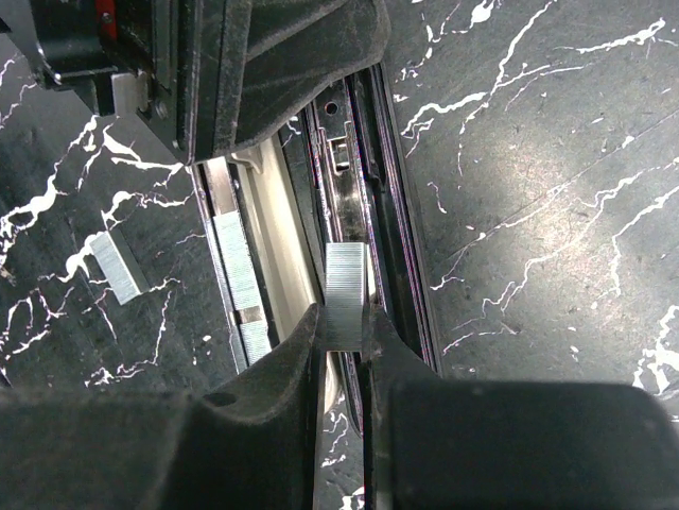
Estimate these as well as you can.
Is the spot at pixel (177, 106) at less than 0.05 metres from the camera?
no
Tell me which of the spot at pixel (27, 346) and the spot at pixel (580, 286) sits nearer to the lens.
spot at pixel (580, 286)
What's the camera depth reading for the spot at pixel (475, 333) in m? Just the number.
0.175
